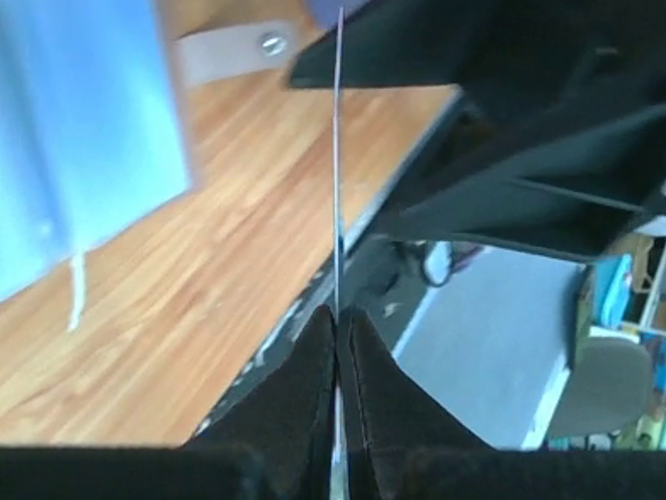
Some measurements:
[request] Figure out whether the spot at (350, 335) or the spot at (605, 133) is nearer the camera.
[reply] the spot at (350, 335)
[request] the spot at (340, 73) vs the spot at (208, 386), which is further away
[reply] the spot at (208, 386)
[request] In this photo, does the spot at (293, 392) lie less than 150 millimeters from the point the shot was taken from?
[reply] yes
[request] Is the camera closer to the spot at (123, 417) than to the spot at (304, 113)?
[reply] yes
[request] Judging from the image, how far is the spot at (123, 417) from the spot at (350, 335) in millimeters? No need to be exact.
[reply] 231 millimeters
